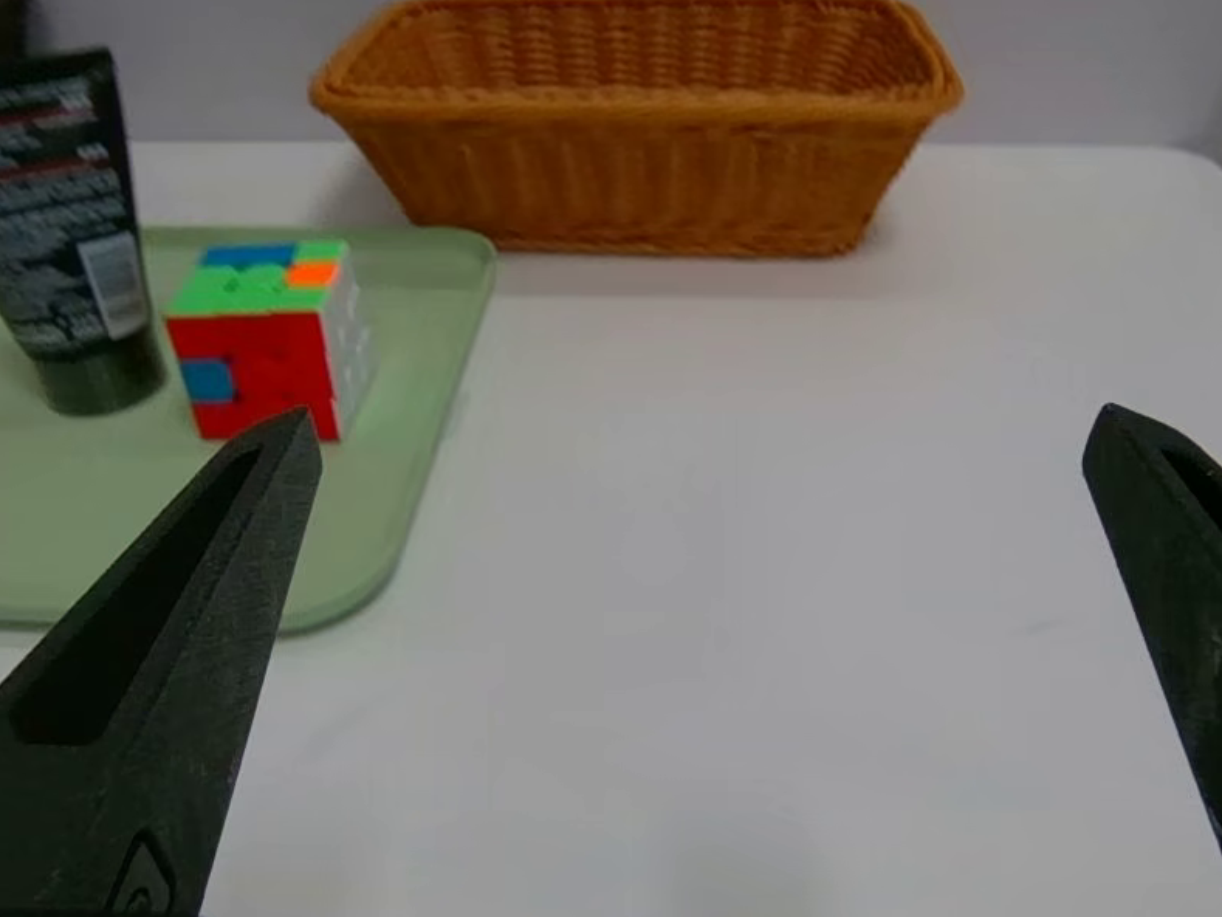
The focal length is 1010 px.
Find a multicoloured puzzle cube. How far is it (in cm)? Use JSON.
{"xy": [264, 318], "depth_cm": 34.4}
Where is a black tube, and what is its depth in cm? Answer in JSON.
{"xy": [8, 121], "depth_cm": 33.7}
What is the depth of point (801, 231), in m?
0.483
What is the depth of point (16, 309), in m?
0.364
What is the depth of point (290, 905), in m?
0.235
